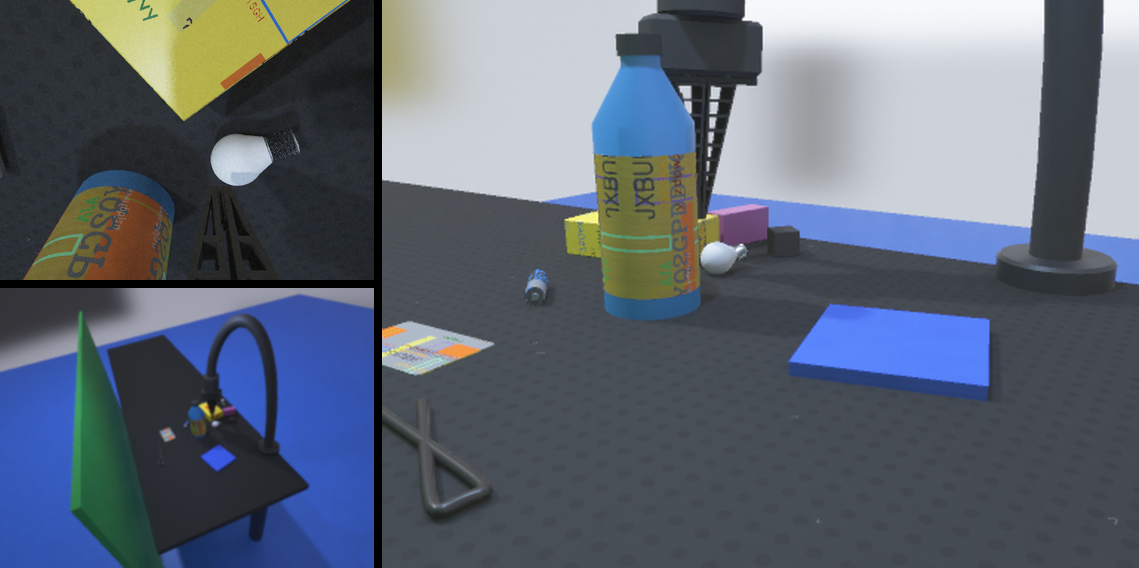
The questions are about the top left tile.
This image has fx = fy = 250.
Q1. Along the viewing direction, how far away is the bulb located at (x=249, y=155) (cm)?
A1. about 11.8 cm

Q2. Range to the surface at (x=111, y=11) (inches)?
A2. about 3.1 in

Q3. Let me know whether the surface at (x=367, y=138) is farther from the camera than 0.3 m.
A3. nope

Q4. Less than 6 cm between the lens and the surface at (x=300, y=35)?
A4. nope

